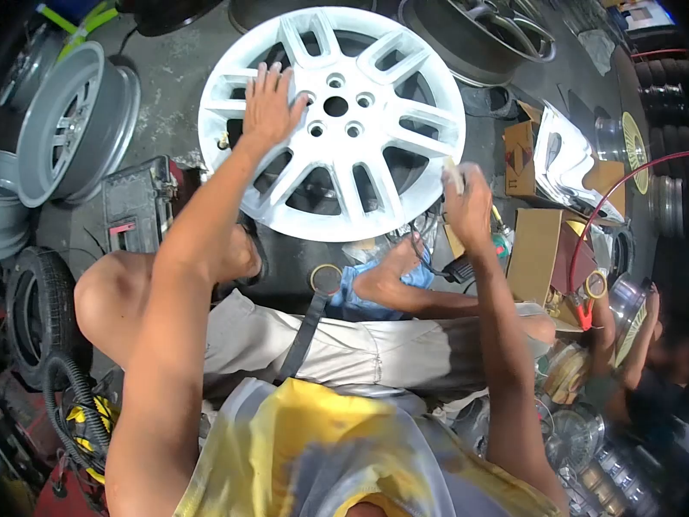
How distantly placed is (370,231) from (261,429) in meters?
0.359

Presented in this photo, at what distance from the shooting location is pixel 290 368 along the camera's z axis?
327mm

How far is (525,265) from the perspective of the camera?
26.26 inches

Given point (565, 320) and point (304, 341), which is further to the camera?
point (565, 320)

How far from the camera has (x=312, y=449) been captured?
22.1 cm

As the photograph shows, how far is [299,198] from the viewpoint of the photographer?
66.8cm

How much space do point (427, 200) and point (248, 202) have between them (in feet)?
1.069

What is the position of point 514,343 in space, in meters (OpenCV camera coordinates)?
(0.243, 0.119, 0.305)

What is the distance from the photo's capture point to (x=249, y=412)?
23.4 cm

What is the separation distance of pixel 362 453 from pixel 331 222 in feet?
1.204

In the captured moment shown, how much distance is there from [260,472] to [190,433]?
0.212 feet

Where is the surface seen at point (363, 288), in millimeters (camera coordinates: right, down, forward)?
(48, 75, 659)

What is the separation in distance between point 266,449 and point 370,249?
582mm

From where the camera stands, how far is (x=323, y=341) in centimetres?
38.4

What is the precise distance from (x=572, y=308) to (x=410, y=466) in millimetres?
998

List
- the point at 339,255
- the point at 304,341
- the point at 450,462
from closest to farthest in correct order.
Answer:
the point at 450,462 → the point at 304,341 → the point at 339,255

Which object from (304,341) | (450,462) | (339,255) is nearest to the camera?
(450,462)

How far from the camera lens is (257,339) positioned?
339 millimetres

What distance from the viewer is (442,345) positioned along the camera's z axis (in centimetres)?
38.4

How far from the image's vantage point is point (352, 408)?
29.5 centimetres

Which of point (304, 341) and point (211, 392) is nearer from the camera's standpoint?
point (211, 392)

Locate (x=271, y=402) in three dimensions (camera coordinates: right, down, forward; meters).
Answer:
(-0.080, 0.156, 0.251)
